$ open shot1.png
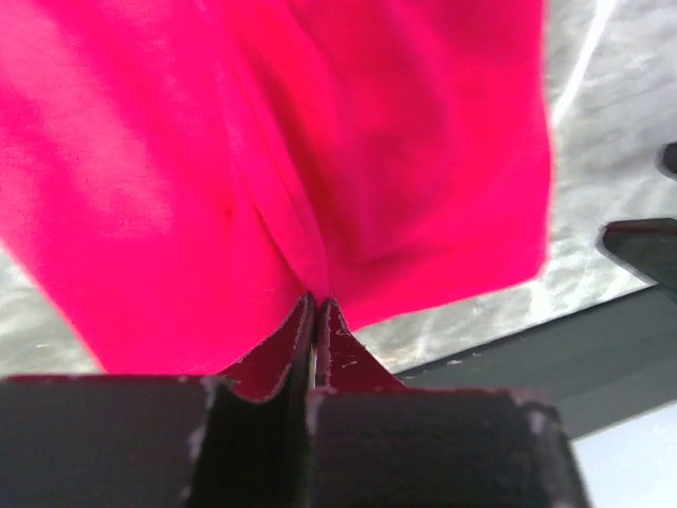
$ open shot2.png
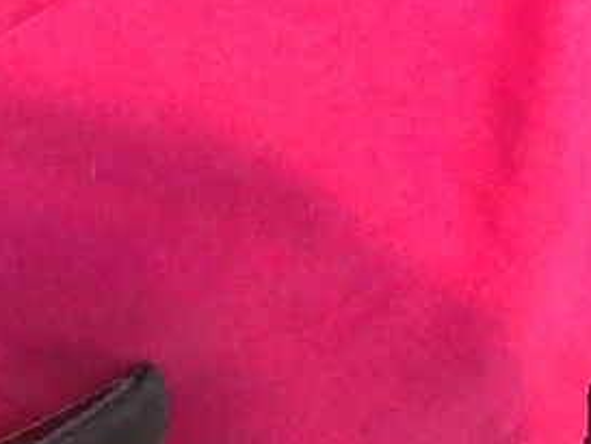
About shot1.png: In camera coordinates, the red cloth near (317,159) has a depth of 0.145 m.
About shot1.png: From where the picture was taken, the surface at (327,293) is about 0.164 m away.
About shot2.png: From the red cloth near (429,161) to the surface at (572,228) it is 0.036 m.
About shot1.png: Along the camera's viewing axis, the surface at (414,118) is 0.146 m out.
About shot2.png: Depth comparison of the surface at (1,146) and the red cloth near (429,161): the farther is the red cloth near (429,161).
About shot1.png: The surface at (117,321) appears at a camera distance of 0.157 m.
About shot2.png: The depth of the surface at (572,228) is 0.174 m.
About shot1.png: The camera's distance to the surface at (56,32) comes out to 0.113 m.
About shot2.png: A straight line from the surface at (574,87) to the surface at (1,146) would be 0.109 m long.
